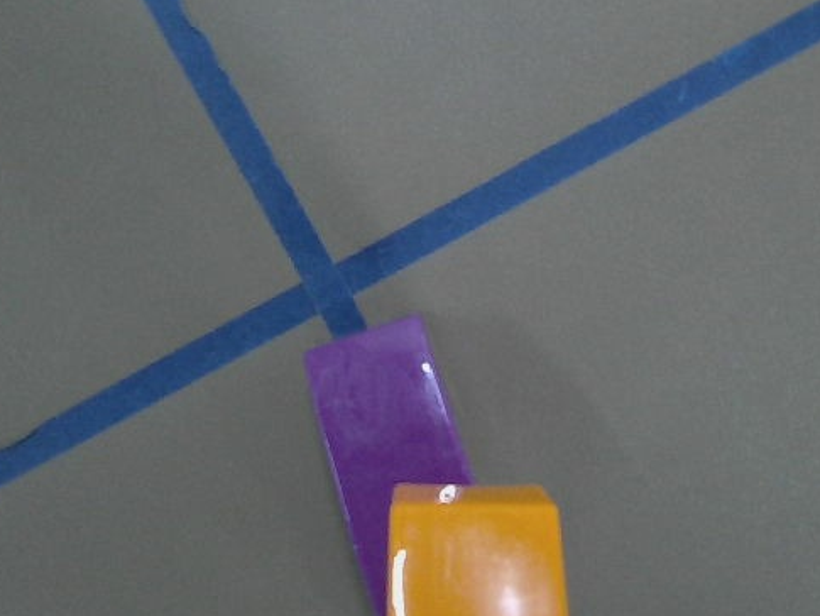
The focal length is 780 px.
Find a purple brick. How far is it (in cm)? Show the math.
Location: (384, 410)
Endpoints: (336, 485), (461, 449)
Apparent size = √((461 − 336)² + (485 − 449)²) = 130 px
True size ≈ 3.1 cm
Distance from the camera = focal length × true size / apparent size = 780 × 3.1 / 130 = 18.6 cm
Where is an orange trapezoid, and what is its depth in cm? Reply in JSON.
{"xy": [474, 593], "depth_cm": 13.3}
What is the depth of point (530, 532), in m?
0.136
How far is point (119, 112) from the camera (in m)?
0.214
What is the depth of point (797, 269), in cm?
21.0
